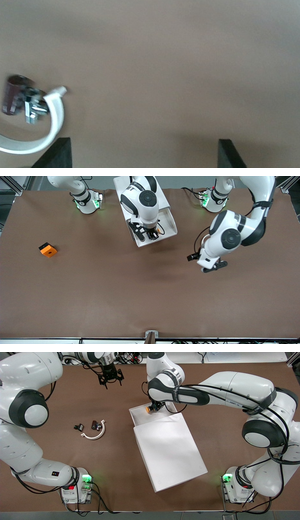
How far are the tips of the gripper jaws from the small dark clip near (17, 94)? Reply in plain English. I'd put it at 30.8 centimetres.
